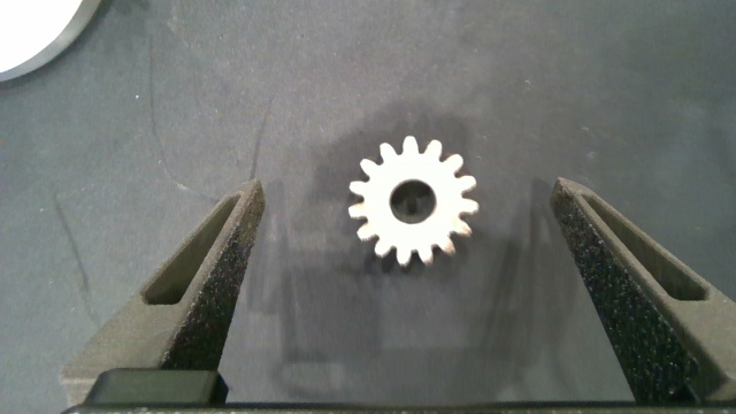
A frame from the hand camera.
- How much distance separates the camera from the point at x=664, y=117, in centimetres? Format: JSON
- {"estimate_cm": 13.7}
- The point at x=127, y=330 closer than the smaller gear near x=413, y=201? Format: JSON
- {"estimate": true}
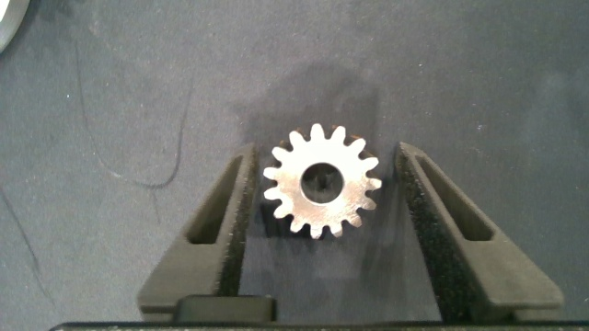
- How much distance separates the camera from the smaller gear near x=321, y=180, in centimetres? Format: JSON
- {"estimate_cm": 12.5}
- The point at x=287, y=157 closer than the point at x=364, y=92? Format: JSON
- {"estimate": true}
